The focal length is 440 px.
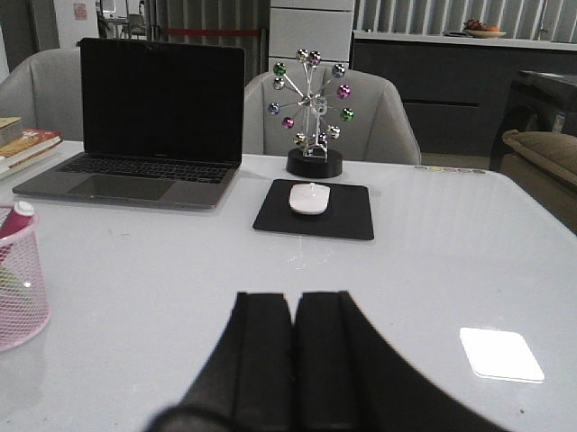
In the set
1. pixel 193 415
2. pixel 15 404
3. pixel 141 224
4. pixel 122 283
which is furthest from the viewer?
pixel 141 224

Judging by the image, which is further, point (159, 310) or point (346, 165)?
point (346, 165)

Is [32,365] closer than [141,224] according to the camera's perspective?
Yes

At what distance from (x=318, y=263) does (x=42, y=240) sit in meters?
0.335

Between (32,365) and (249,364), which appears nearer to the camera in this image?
(249,364)

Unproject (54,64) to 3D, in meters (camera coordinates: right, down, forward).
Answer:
(-0.613, -0.376, 1.189)

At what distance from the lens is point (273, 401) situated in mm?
78

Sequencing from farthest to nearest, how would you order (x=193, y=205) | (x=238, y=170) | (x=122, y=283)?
(x=238, y=170) → (x=193, y=205) → (x=122, y=283)

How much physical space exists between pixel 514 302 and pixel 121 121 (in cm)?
70.4

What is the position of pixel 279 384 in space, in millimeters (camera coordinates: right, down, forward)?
(-1, 33, 82)

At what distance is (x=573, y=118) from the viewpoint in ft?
5.331

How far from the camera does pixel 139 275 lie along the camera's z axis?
0.480 meters

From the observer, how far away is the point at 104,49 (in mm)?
801

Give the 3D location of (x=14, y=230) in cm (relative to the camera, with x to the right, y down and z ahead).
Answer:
(-21.5, 2.0, 35.5)

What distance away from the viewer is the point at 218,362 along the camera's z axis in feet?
0.291

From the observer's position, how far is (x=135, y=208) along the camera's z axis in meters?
0.639

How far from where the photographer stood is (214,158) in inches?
32.73

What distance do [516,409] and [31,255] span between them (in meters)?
0.398

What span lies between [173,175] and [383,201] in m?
0.349

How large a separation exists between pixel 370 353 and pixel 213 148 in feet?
2.513

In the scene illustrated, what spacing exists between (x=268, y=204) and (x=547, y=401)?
42.7 centimetres

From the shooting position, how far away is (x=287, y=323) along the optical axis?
0.102m

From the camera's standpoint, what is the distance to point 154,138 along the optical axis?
2.729 feet
